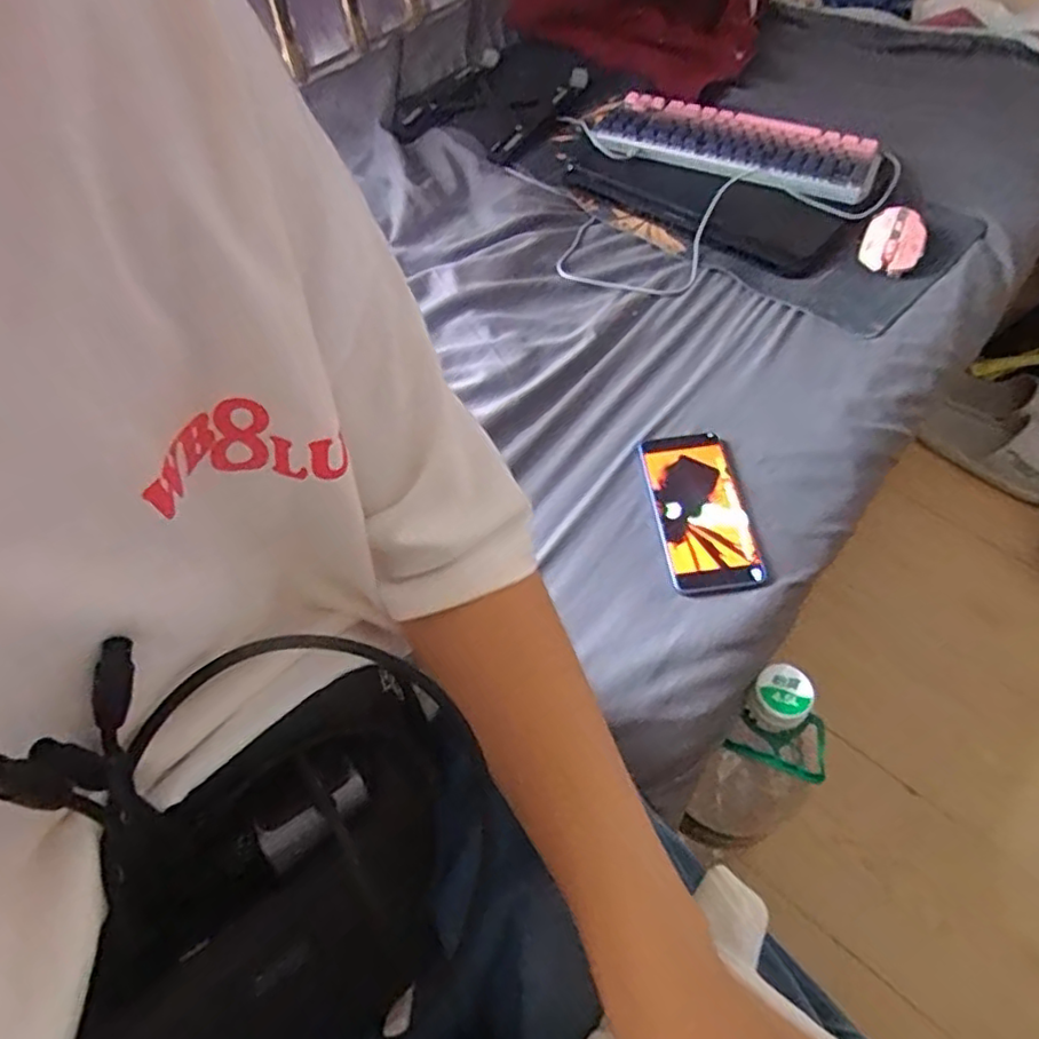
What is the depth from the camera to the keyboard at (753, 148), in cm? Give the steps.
Edge pixels: (593, 121), (876, 179)
True span parallel to the image plane ≈ 38.7 cm
Apparent span = √((876 − 593)² + (179 − 121)²) = 289 px
Focal length ≈ 690 px
Distance = focal length × true span / apparent span = 690 × 38.7 / 289 = 92.4 cm
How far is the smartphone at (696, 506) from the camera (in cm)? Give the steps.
Edge pixels: (682, 436), (724, 594)
True span parallel to the image plane ≈ 15.0 cm
Apparent span = √((724 − 682)² + (594 − 436)²) = 163 px
Distance = focal length × true span / apparent span = 690 × 15.0 / 163 = 63.5 cm
